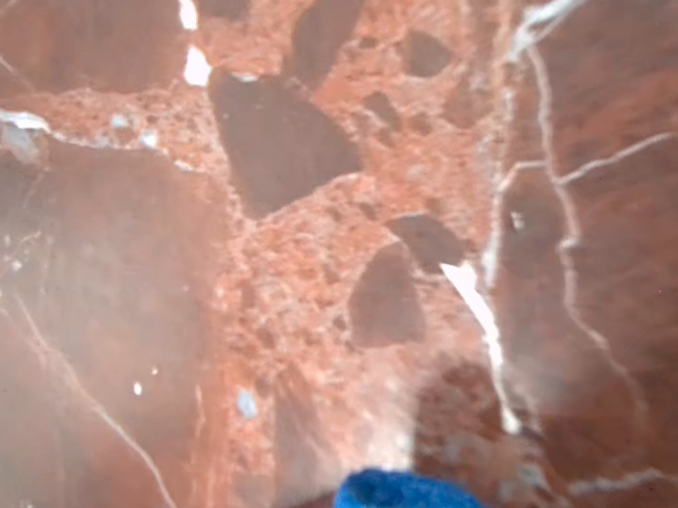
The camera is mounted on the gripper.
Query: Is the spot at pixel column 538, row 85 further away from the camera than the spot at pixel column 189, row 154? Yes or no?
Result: No.
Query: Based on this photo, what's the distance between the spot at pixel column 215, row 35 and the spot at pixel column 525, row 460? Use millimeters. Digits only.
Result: 87
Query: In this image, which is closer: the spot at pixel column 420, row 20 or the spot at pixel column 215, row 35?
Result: spot at pixel column 420, row 20
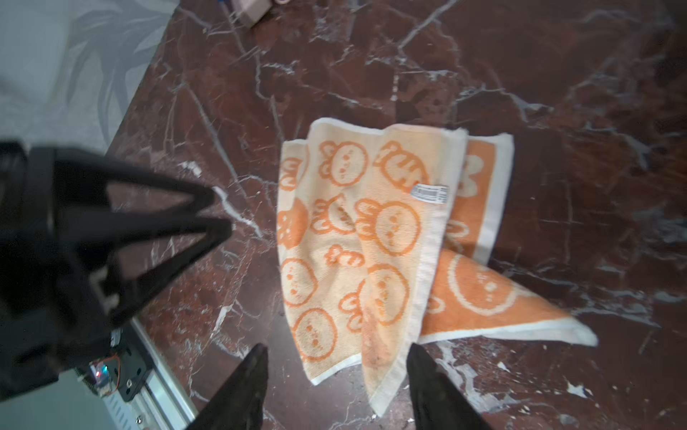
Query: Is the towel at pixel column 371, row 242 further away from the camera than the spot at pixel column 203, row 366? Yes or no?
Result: No.
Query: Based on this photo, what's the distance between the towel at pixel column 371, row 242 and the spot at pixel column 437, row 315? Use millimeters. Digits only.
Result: 84
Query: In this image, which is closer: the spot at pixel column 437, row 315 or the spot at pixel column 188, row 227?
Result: spot at pixel column 188, row 227
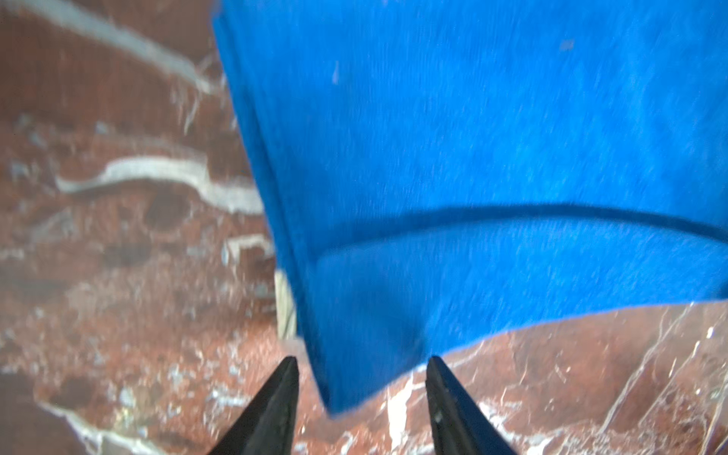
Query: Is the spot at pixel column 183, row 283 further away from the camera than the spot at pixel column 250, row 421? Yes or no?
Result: Yes.
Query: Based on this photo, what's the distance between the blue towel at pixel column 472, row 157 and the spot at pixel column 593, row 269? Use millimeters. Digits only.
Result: 80
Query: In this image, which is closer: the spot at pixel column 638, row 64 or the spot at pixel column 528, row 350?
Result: spot at pixel column 638, row 64
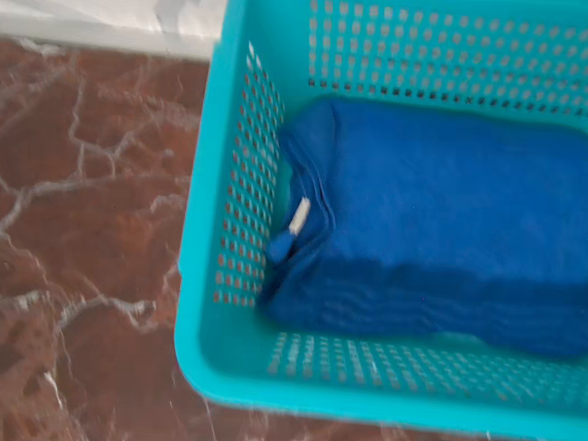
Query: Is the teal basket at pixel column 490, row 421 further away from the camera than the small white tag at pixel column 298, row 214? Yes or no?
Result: No.
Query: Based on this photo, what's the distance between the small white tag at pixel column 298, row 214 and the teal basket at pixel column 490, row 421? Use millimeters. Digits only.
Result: 174
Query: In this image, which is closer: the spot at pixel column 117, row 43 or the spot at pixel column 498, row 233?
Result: spot at pixel column 498, row 233
